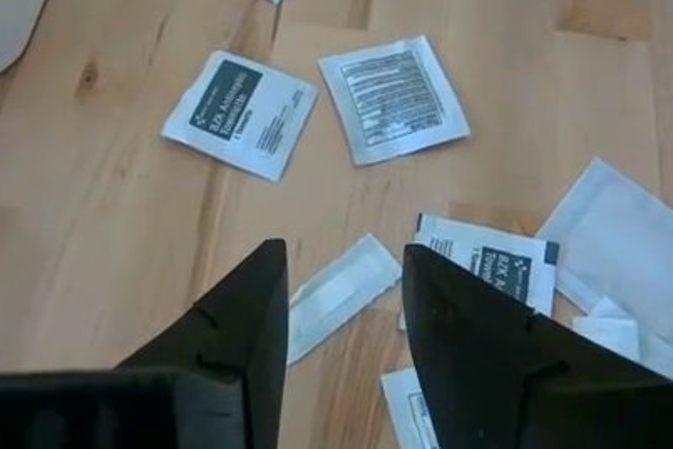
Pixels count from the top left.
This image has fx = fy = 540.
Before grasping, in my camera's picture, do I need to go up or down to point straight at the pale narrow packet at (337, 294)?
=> down
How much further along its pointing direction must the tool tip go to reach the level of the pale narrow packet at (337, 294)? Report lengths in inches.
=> 3.5
